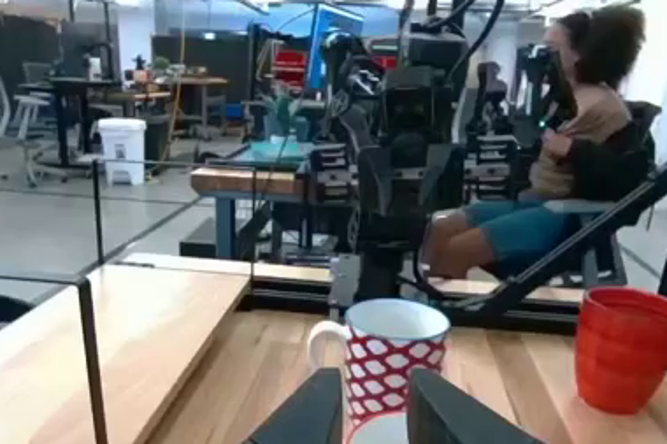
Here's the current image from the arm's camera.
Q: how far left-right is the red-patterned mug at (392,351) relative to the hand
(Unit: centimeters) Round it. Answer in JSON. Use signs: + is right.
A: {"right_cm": 4}
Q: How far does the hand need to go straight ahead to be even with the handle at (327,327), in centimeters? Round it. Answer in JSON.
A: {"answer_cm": 33}
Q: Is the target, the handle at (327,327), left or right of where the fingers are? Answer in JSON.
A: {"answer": "left"}
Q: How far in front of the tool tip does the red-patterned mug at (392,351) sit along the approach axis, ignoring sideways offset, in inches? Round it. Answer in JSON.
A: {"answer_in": 12}
